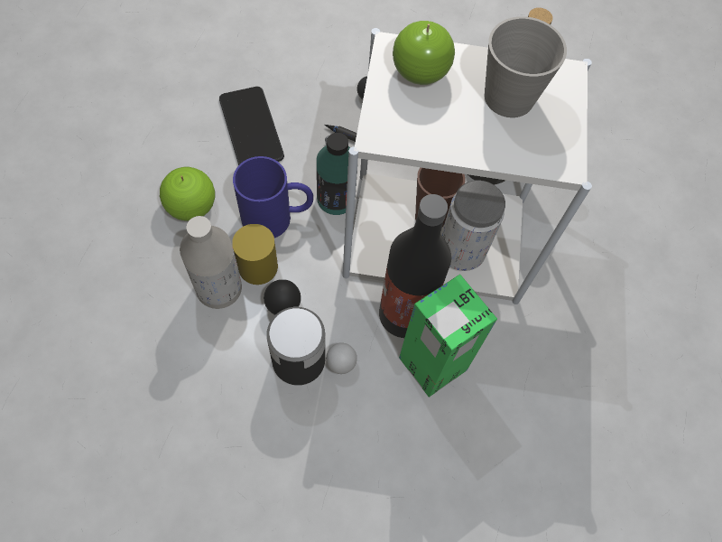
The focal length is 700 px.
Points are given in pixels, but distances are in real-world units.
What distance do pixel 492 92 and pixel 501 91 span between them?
1.7 centimetres

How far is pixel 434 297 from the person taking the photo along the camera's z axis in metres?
0.81

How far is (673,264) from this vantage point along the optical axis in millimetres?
1072

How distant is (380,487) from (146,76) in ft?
2.55

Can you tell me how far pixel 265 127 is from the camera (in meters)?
1.14

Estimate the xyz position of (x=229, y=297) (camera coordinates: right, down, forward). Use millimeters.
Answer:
(-186, 38, 986)

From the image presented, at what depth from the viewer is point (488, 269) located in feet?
3.41

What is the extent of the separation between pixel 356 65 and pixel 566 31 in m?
0.40

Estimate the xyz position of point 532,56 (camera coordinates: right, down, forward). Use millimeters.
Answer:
(190, -238, 774)

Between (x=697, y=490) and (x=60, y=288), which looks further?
(x=60, y=288)

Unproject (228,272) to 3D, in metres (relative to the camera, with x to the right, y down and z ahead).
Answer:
(-0.176, 0.002, 0.928)

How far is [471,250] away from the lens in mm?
971

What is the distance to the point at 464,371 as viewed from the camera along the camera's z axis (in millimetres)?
974

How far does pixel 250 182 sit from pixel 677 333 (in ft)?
2.19

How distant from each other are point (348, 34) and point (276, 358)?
2.141 ft

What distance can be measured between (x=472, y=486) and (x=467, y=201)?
0.37 metres

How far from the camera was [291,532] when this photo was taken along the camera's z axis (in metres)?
0.88

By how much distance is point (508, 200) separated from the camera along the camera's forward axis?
1093 millimetres

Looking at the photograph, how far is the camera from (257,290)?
1020mm

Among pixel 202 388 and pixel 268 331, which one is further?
pixel 202 388
